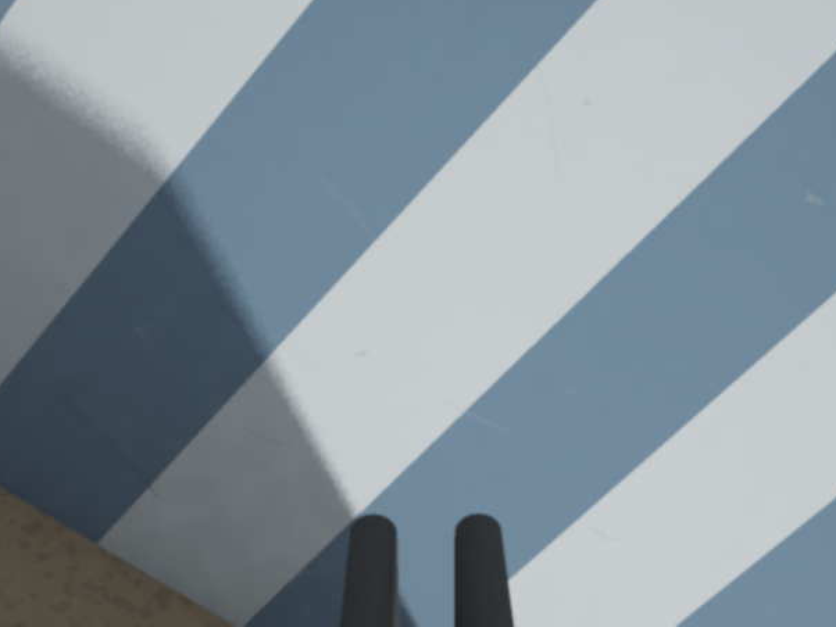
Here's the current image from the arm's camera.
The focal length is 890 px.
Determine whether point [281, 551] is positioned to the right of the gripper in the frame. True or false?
False.
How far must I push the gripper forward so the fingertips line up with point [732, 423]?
About 1.7 inches.
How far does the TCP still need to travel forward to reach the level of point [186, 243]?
About 1.7 inches.
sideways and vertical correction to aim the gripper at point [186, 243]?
1.4 inches to the left; 1.0 inches up.
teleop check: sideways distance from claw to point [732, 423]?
2.0 inches to the right.
